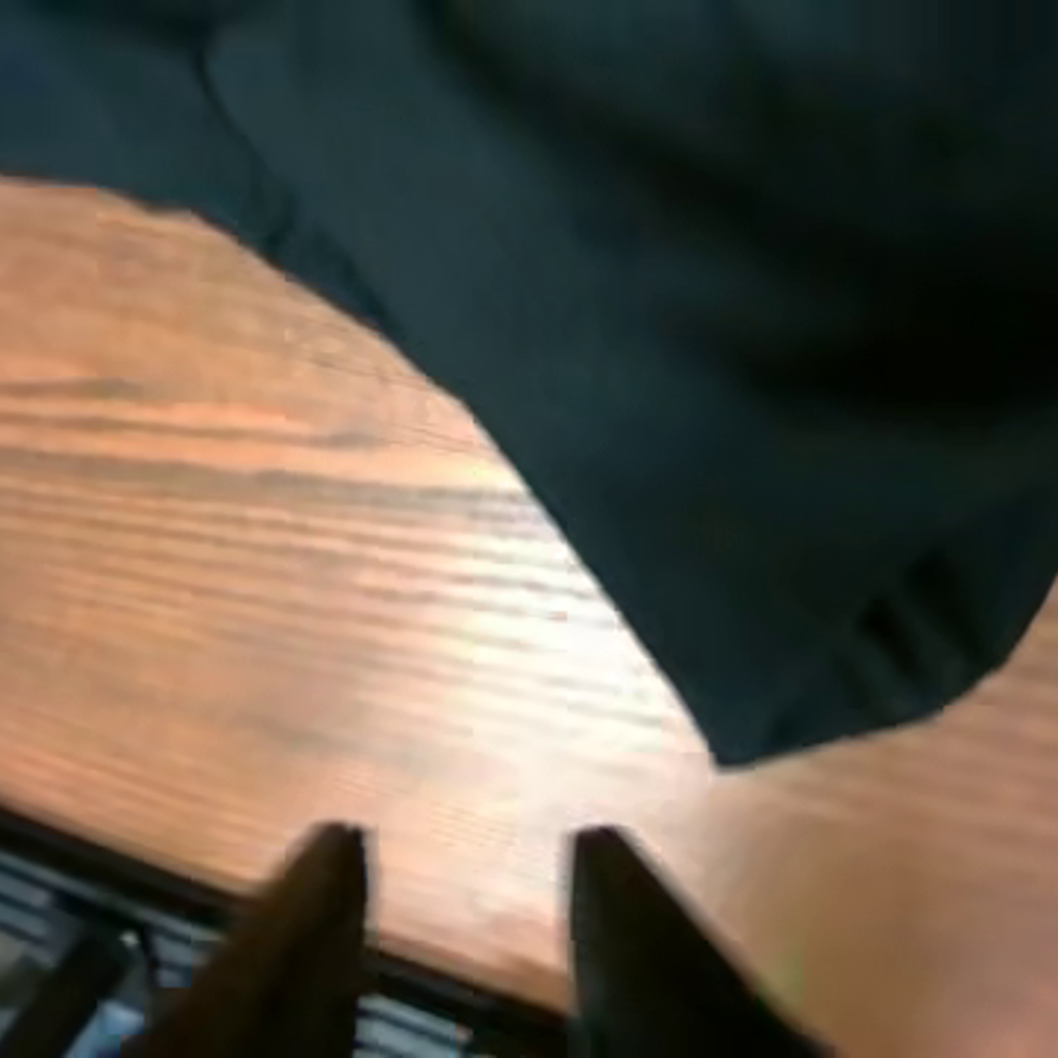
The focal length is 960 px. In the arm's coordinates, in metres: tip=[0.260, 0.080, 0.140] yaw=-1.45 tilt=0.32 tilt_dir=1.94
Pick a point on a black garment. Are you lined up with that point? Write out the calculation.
Black garment: at (797, 251)
Where the gripper would land: (661, 396)
Error right in the picture ≈ 0.024 m
Error up in the picture ≈ 0.031 m
Picture right, in the arm's axes = (cos(yaw), sin(yaw)) = (cos(-1.45), sin(-1.45)) = (0.121, -0.993)
Picture up, in the arm's axes = (-sin(yaw), cos(yaw)) = (0.993, 0.121)
Move = error right × picture right + error up × picture up = 0.024 × (0.121, -0.993) + 0.031 × (0.993, 0.121) = (0.034, -0.020) m
Target = tip + move = (0.260, 0.080) + (0.034, -0.020) = (0.294, 0.060) m
Length of the move = √(0.034² + (-0.020)²) = 0.039 m
Lined up (within 0.02 m)? 0.039 ≥ 0.02, so no
